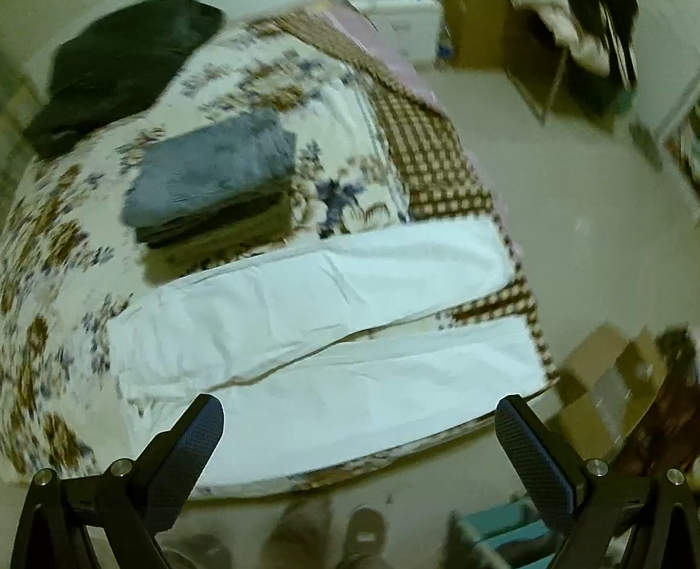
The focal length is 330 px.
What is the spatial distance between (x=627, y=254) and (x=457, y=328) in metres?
1.260

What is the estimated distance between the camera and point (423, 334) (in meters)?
0.524

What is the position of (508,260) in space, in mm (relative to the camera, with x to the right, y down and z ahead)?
(291, -47, 549)

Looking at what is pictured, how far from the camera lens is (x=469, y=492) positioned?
0.808 m

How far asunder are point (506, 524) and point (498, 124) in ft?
5.530

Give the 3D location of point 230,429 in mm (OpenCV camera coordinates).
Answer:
(-209, 247, 498)

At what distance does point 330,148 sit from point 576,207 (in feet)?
3.897

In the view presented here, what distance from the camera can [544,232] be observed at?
1147 mm

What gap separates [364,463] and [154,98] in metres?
1.252

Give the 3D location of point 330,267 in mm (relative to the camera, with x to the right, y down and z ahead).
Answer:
(-33, -29, 563)

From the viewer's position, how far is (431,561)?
72.0 cm

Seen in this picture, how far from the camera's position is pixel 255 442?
490 mm

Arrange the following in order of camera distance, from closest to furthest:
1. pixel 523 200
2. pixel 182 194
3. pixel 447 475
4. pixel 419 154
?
1. pixel 182 194
2. pixel 419 154
3. pixel 447 475
4. pixel 523 200

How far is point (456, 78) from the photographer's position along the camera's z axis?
150.2 cm

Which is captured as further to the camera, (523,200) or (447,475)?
(523,200)

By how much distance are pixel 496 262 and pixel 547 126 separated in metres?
1.403

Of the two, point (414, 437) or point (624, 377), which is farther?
point (624, 377)

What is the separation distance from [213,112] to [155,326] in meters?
0.607

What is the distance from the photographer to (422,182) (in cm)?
61.4

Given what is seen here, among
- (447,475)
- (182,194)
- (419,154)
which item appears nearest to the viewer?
(182,194)

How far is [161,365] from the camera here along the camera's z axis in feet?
1.720

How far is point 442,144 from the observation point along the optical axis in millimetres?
648
